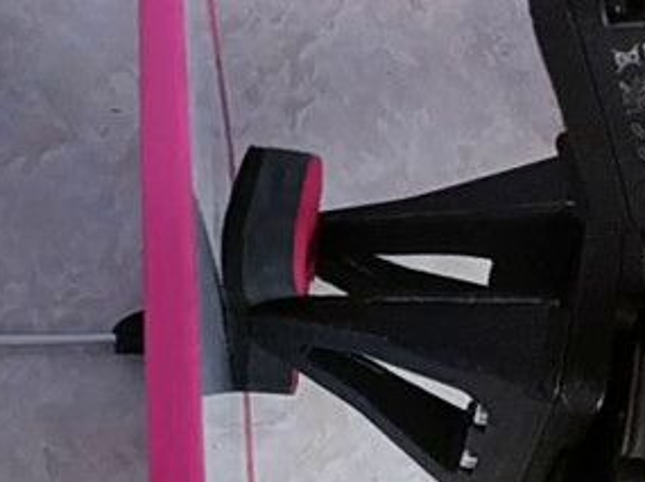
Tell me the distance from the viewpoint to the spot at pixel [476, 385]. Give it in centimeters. 16.4 centimeters or so.
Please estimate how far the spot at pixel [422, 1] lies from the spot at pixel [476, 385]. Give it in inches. I'd say 16.3 inches.
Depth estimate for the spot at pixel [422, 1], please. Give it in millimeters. Roughly 528 millimeters from the viewpoint.
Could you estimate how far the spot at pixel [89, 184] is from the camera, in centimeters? Roughly 38.3 centimeters from the viewpoint.
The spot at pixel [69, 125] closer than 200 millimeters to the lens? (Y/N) N
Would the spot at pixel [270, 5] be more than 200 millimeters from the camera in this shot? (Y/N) Y
